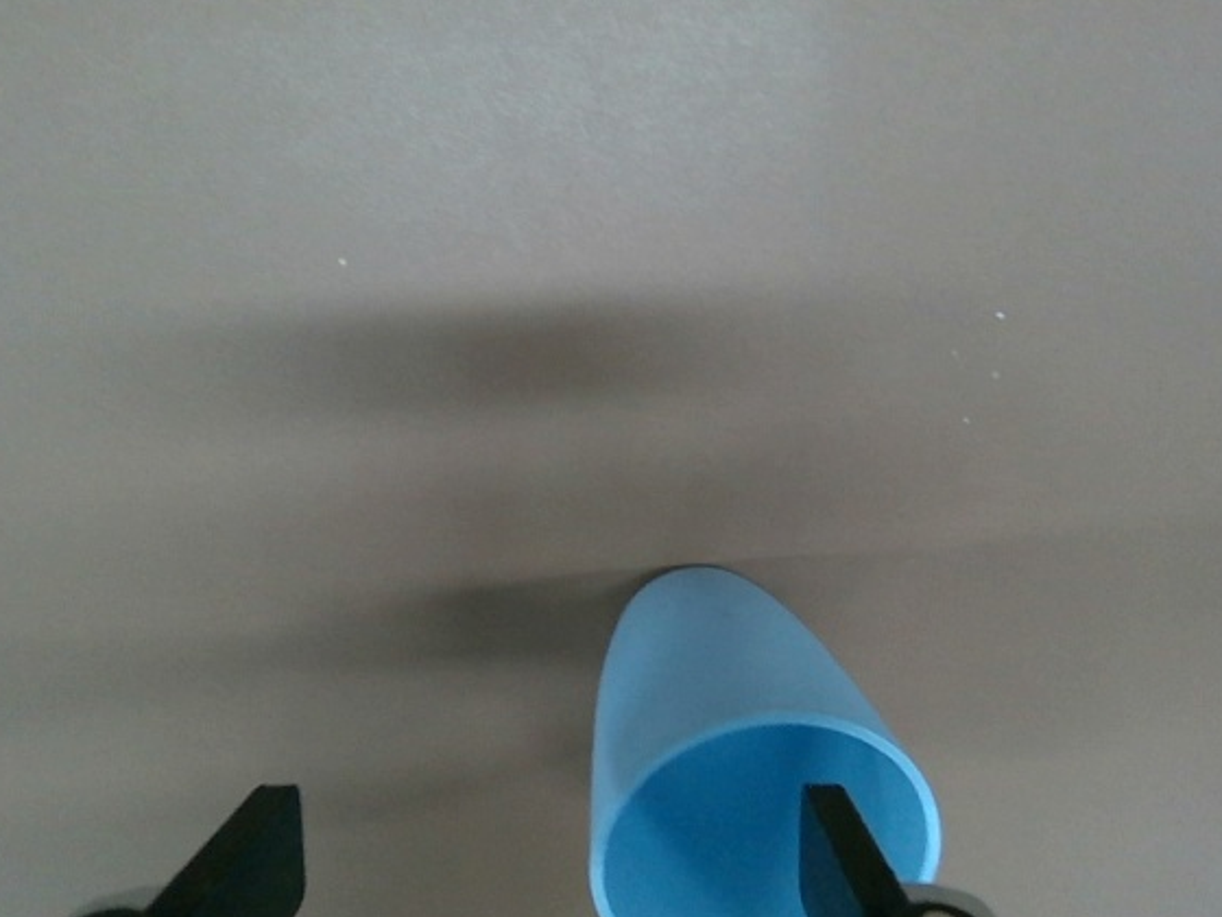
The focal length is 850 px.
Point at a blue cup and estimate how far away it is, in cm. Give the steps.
Location: (723, 712)
Opposite edges: (597, 904), (848, 677)
Apparent size = √((848 − 597)² + (904 − 677)²) = 338 px
Actual size ≈ 8.1 cm
Depth = focal length × actual size ÷ apparent size = 850 × 8.1 ÷ 338 = 20.4 cm
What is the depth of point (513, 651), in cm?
28.6
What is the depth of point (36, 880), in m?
0.303
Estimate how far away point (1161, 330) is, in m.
0.265
